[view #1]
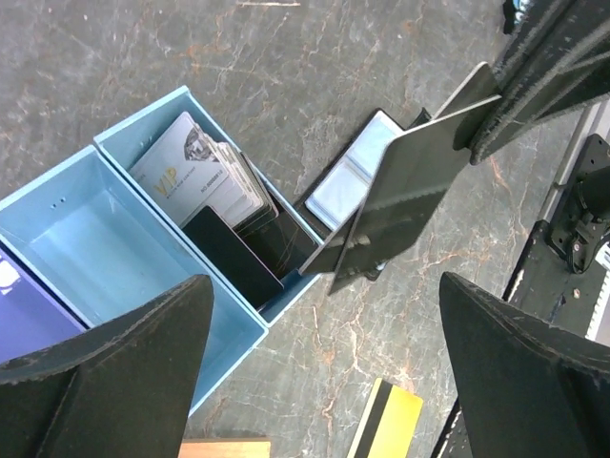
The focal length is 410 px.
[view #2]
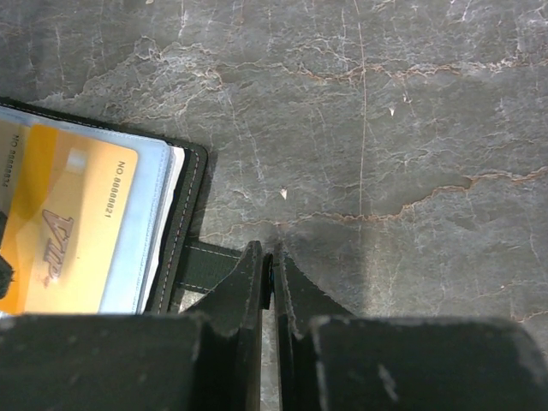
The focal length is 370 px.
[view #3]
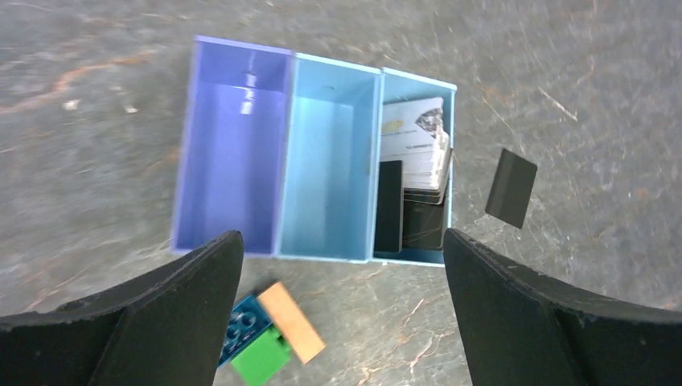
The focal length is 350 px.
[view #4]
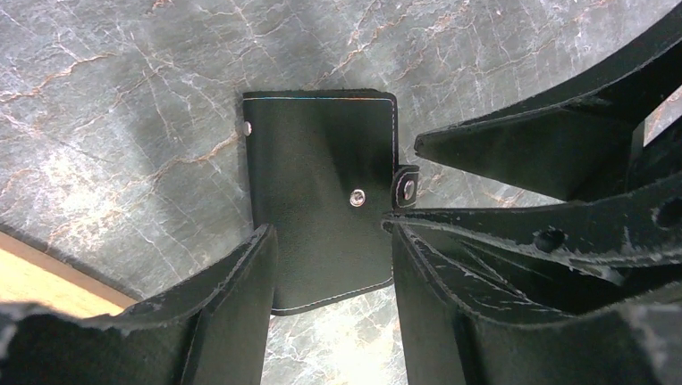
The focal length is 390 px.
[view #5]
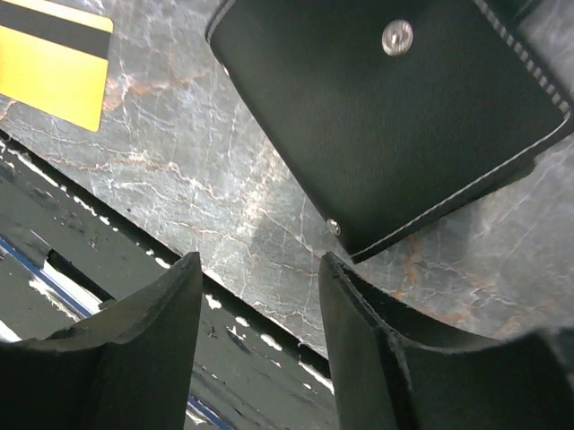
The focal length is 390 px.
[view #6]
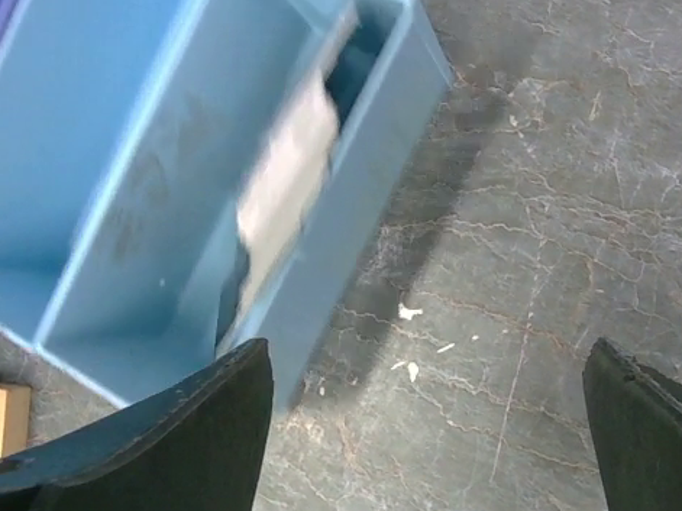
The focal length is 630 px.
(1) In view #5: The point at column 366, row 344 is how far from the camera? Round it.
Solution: 0.08 m
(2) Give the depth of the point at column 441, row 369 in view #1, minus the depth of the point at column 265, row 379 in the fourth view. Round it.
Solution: 0.19 m
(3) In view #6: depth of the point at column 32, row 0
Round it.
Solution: 0.26 m
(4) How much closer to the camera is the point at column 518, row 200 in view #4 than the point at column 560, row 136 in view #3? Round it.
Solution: 0.17 m
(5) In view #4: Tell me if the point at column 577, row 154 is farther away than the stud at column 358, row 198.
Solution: No
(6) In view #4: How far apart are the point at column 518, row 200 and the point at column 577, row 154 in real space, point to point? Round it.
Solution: 0.11 m
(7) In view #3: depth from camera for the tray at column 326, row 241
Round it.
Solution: 0.35 m
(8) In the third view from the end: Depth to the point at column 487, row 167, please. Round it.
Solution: 0.19 m
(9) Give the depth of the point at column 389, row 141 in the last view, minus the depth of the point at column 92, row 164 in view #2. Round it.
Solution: 0.08 m
